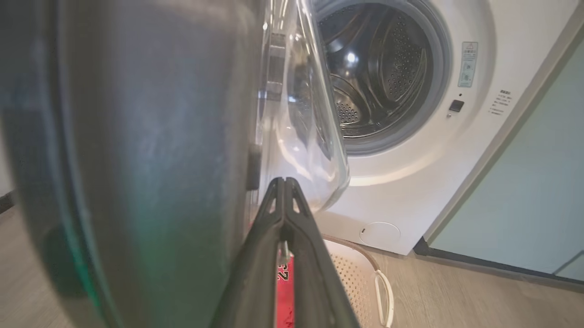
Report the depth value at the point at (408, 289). The camera is 0.62 m from the point at (408, 289).
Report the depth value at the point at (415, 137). The camera is 0.50 m from the point at (415, 137).
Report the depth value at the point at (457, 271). The camera is 0.69 m from the point at (457, 271).
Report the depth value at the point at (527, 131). The camera is 0.43 m from the point at (527, 131).
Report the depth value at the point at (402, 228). The camera is 0.62 m from the point at (402, 228).
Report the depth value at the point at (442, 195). The camera is 0.54 m from the point at (442, 195).
